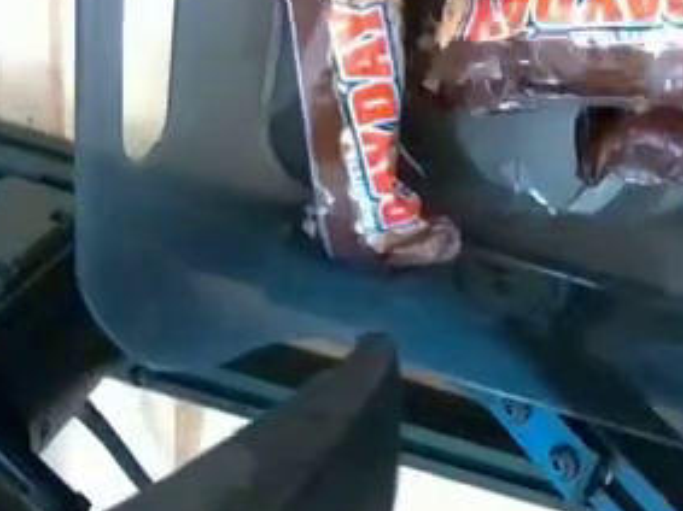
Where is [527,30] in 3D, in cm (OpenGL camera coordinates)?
(3.5, 4.3, -14.3)

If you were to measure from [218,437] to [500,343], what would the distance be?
14.7 cm

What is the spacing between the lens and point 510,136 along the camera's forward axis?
0.212m

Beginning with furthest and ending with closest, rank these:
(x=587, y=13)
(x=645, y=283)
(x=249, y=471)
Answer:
1. (x=645, y=283)
2. (x=587, y=13)
3. (x=249, y=471)

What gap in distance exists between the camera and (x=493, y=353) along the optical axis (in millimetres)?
204

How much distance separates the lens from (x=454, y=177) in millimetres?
224

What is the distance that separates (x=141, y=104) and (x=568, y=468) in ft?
0.526

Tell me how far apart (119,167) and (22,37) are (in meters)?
0.099

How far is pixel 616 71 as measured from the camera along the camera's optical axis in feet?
0.435

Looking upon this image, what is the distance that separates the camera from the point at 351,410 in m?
0.082

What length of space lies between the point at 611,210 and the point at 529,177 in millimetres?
26

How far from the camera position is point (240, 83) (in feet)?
0.742

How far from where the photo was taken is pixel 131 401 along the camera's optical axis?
0.318 metres

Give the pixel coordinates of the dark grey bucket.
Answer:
(182,273)

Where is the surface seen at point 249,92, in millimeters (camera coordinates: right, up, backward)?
(-25, 46, -228)

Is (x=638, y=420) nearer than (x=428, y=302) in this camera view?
Yes

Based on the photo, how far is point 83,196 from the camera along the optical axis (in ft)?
0.539
